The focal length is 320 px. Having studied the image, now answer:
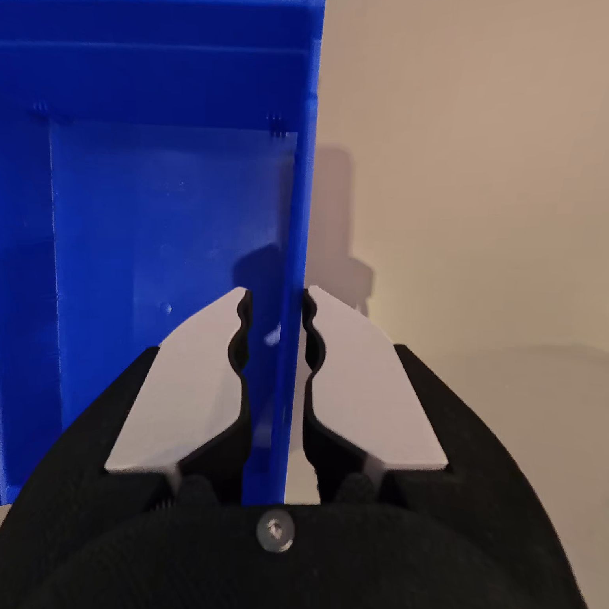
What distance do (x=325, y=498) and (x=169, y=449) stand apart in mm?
233

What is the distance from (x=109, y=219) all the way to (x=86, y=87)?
0.274ft

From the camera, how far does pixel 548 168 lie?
220mm

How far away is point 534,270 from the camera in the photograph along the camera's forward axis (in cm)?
22.9

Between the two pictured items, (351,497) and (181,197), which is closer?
(351,497)

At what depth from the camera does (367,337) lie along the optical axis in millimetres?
101

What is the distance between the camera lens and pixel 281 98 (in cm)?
17.9

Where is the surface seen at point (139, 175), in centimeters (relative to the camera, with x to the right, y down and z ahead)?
(-12.2, -9.4, 22.4)

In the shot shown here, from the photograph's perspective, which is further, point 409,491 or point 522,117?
point 522,117

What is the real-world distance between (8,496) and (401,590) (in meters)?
0.303

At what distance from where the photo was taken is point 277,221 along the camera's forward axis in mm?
226

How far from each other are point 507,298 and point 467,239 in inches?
1.98

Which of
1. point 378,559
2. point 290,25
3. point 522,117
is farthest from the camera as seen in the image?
point 522,117

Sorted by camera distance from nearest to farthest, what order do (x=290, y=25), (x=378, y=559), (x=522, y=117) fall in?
(x=378, y=559)
(x=290, y=25)
(x=522, y=117)

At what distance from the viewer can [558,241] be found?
22.6cm

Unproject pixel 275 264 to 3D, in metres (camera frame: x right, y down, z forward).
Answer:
(-0.023, -0.029, 0.231)

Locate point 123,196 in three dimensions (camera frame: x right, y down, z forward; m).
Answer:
(-0.135, -0.080, 0.226)

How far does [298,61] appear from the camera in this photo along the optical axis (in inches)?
5.89

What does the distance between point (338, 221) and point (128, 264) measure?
6.35 inches

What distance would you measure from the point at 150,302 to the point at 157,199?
7.7cm

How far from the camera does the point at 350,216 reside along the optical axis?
0.227 meters

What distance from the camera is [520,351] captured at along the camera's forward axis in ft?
0.780

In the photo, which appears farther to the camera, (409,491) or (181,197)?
(181,197)
